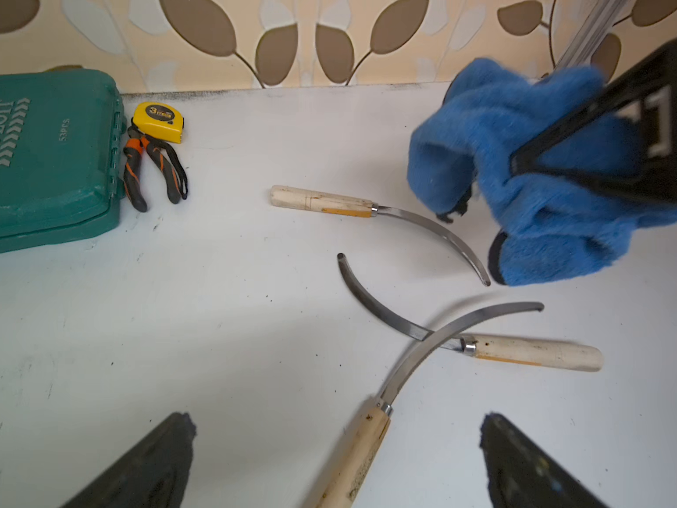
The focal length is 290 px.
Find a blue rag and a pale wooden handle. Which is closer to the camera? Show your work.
Blue rag: pixel (564, 234), depth ≈ 19.2 cm
Pale wooden handle: pixel (290, 198), depth ≈ 36.7 cm
Compare the depths: 19.2 < 36.7
Answer: blue rag
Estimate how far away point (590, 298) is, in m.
0.35
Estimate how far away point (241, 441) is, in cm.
24.1
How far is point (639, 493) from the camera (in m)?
0.25
